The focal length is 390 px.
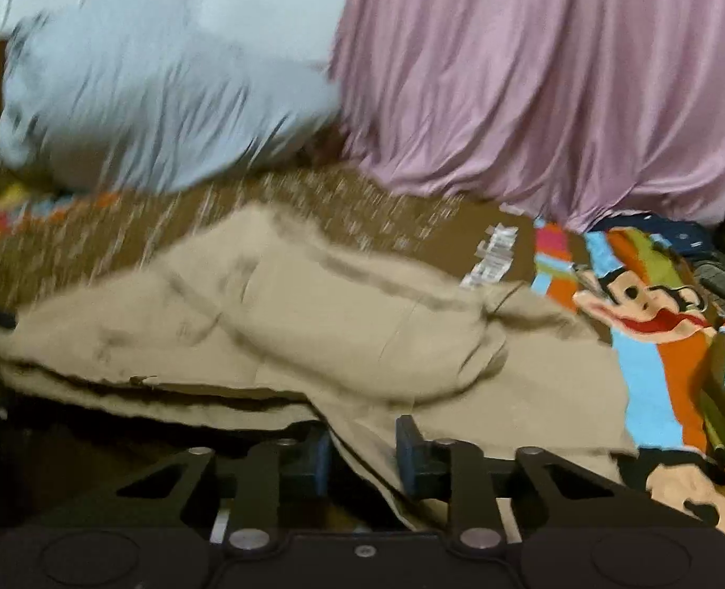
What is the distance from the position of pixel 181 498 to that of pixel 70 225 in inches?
30.65

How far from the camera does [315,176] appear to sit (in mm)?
1113

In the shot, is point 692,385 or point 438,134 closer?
point 692,385

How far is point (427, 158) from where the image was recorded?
1.137 metres

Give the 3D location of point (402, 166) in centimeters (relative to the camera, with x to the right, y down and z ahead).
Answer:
(11.8, -38.6, 114.0)

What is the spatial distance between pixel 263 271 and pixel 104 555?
39.2 centimetres

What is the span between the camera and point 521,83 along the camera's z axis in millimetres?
1076

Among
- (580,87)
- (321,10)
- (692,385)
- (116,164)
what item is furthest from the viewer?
(321,10)

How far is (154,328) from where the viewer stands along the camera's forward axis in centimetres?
35.1

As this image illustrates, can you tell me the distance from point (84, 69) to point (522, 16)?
1.247 metres

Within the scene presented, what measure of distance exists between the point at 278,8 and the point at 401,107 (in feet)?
2.653

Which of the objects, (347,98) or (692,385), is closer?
(692,385)

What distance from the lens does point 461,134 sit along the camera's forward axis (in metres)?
1.100

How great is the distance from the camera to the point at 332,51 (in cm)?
136.8

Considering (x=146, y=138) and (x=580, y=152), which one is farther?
(x=580, y=152)

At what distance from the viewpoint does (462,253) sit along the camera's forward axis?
73.7 cm

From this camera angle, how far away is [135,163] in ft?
2.527

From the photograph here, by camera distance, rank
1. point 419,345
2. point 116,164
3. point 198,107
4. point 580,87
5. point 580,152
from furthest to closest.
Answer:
1. point 580,152
2. point 580,87
3. point 198,107
4. point 116,164
5. point 419,345

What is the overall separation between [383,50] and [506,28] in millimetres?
449

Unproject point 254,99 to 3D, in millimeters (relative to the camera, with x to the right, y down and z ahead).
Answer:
(-291, -535, 955)

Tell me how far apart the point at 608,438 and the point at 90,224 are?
0.848 metres

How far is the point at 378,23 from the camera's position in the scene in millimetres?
1202

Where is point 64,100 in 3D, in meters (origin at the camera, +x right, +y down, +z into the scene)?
(-0.632, -0.434, 0.585)
